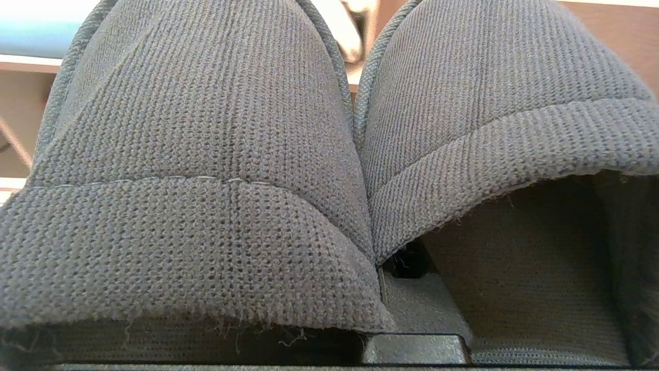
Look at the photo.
### What's the camera depth reading for the spot at (x=340, y=22) in cm? No need to be exact.
59 centimeters

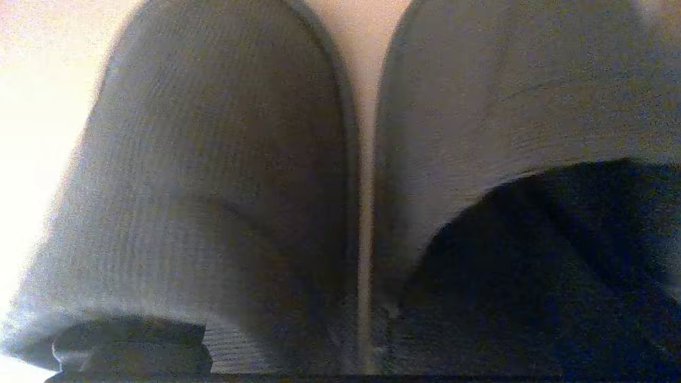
### What's the camera depth reading for the spot at (x=374, y=38) in cm? No need to be exact.
14 centimeters

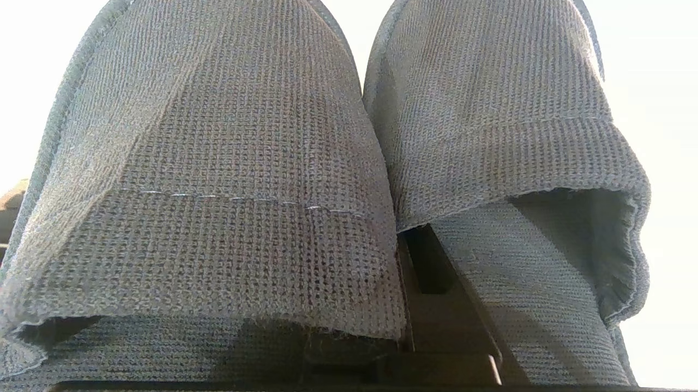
### What's the camera depth reading for the spot at (x=665, y=197) in cm? No need to be exact.
43 centimeters

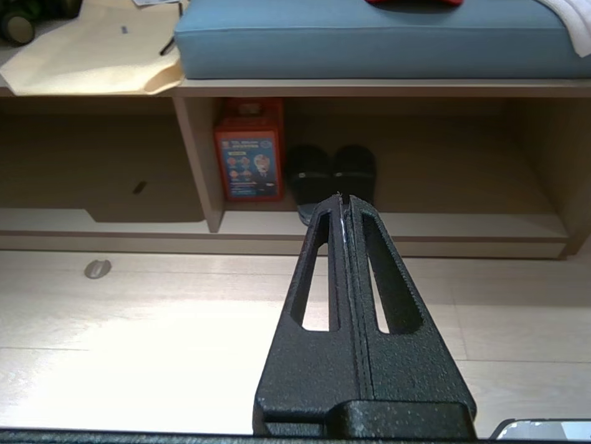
### What's the camera depth reading for the spot at (x=147, y=406) in cm? No need to be exact.
73 centimeters

